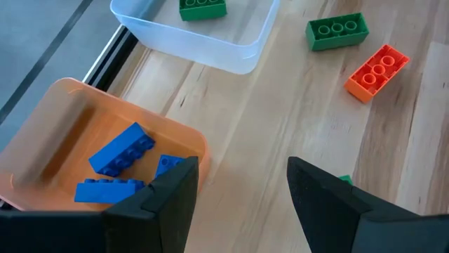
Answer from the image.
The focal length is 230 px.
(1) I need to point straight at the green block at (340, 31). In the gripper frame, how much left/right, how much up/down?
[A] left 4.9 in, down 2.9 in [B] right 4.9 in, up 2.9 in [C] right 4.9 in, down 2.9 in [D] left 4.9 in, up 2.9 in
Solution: B
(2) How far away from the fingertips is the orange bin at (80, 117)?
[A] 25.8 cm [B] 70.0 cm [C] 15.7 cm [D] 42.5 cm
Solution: A
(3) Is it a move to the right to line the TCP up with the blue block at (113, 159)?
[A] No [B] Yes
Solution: A
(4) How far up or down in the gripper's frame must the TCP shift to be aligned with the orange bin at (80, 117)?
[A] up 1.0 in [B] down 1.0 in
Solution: B
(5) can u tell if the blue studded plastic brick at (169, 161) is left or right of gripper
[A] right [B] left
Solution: B
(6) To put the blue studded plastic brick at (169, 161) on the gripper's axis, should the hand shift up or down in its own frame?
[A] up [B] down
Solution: B
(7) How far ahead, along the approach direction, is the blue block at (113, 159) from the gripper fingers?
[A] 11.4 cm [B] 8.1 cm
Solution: A
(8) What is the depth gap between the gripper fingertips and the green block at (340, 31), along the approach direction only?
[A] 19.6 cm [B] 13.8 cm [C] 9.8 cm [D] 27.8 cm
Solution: A
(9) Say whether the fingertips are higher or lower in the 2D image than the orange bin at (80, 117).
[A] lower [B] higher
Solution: A
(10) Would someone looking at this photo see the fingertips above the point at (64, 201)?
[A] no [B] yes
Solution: B
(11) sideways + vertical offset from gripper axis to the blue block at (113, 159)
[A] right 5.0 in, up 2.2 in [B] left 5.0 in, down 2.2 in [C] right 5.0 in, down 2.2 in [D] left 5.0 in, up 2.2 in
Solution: B
